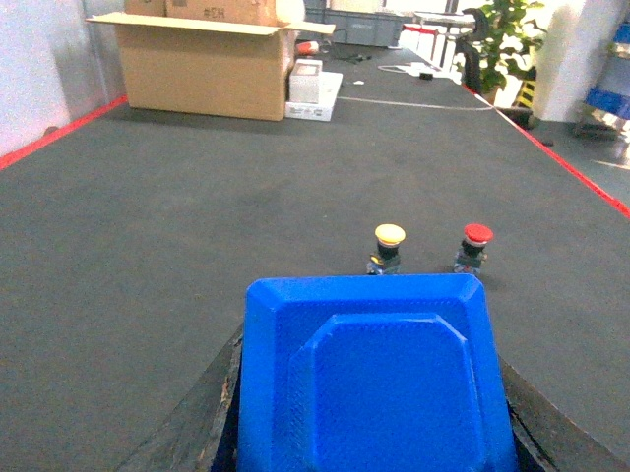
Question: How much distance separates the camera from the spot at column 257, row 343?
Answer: approximately 6.9 cm

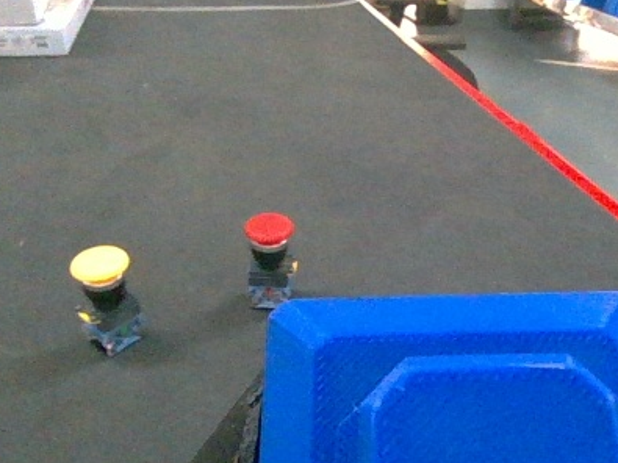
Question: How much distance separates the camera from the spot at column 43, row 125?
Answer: approximately 88.7 cm

